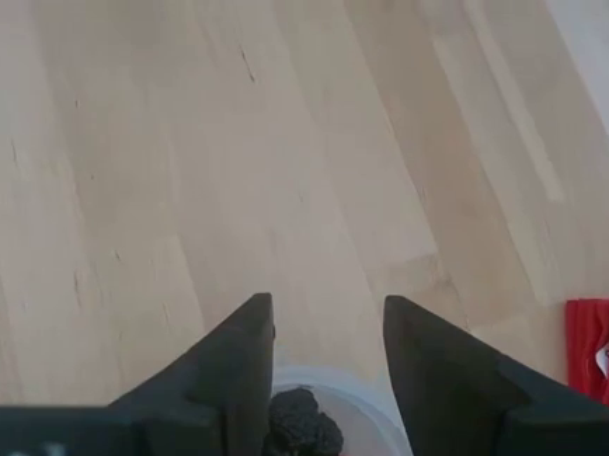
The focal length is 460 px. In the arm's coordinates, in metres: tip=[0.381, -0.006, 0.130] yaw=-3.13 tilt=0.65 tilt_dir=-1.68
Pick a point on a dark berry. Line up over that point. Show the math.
Dark berry: pixel (295, 423)
Going straight down, the gripper lands at: (285, 357)
Error right in the picture ≈ 0.003 m
Error up in the picture ≈ -0.031 m
Picture right, in the arm's axes = (cos(yaw), sin(yaw)) = (cos(-3.13), sin(-3.13)) = (-1.000, -0.012)
Picture up, in the arm's axes = (-sin(yaw), cos(yaw)) = (0.012, -1.000)
Move = error right * picture right + error up * picture up = 0.003 * (-1.000, -0.012) + (-0.031) * (0.012, -1.000) = (-0.003, 0.031) m
New position = tip + move = (0.381, -0.006) + (-0.003, 0.031) = (0.378, 0.025) m
Length of the move = sqrt((-0.003)^2 + 0.031^2) = 0.031 m
Lined up before moving (within 0.02 m)? 0.031 >= 0.02, so no
